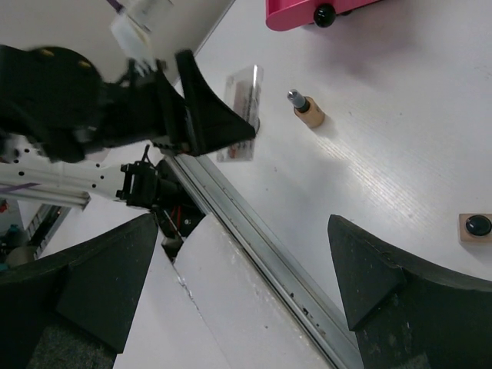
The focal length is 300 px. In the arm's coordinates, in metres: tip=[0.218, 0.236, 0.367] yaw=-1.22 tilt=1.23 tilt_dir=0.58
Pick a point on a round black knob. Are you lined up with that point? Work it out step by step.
Round black knob: pixel (479, 224)
Going straight down, the gripper lands at: (377, 255)
Offset right in the picture ~ 0.118 m
Offset up in the picture ~ 0.024 m
Picture right, in the arm's axes = (cos(yaw), sin(yaw)) = (cos(-1.22), sin(-1.22)) = (0.344, -0.939)
Picture up, in the arm's axes = (-sin(yaw), cos(yaw)) = (0.939, 0.344)
Move = offset right * picture right + offset up * picture up = 0.118 * (0.344, -0.939) + 0.024 * (0.939, 0.344) = (0.063, -0.103) m
New position = tip + move = (0.218, 0.236) + (0.063, -0.103) = (0.281, 0.133) m
Length of the move = sqrt(0.063**2 + (-0.103)**2) = 0.121 m
Lined up (within 0.02 m)? 0.121 >= 0.02, so no
